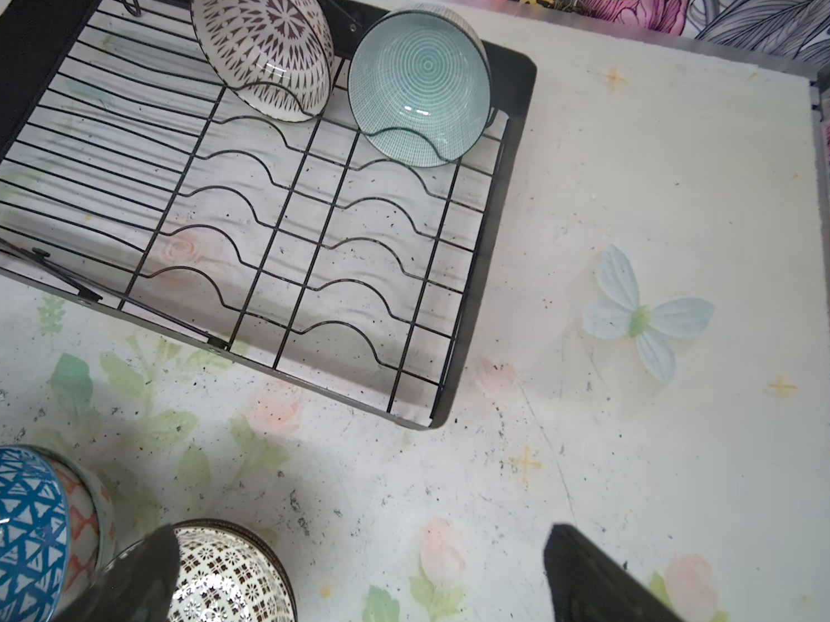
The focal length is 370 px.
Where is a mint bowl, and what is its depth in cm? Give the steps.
Pixel: (418, 84)
Edge pixels: (347, 93), (490, 80)
Span in the image = √((490 − 347)² + (93 − 80)²) = 144 px
Actual span ≈ 10.9 cm
Depth = focal length × actual span ÷ span in the image = 370 × 10.9 ÷ 144 = 28.0 cm
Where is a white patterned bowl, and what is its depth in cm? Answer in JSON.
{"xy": [262, 42], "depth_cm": 32.3}
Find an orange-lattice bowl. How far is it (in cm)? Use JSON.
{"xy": [88, 517], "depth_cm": 21.7}
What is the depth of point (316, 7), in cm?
26.3
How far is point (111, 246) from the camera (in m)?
0.317
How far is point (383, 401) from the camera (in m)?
0.296
